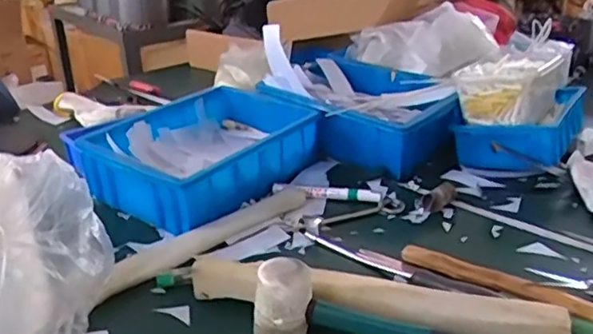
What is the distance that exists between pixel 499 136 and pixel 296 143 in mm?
261

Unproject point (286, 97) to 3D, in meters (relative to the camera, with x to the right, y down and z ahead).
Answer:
(-0.014, -0.097, 0.854)

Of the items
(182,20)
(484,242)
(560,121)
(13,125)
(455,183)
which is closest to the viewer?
(484,242)

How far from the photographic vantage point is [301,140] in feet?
2.618

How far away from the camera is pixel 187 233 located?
672 millimetres

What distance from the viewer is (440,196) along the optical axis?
2.393ft

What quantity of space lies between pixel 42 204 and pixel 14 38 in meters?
2.198

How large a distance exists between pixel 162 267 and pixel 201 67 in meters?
0.738

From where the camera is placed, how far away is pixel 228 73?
920mm

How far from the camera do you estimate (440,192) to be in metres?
0.729

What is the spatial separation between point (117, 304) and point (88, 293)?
3.4 cm

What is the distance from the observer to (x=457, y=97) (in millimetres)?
794

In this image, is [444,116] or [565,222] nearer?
[565,222]

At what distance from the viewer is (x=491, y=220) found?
2.324 feet

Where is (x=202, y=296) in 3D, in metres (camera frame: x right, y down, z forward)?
(-0.091, 0.125, 0.586)

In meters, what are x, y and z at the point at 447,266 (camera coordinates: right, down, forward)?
(0.151, 0.099, 0.606)

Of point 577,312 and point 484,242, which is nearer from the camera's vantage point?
point 577,312

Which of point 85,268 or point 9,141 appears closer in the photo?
point 85,268

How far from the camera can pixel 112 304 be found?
58.6cm

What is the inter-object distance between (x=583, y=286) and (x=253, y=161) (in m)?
0.382

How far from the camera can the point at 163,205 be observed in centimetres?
68.3

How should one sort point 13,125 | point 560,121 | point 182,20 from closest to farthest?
point 560,121
point 13,125
point 182,20

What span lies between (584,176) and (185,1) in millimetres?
1006
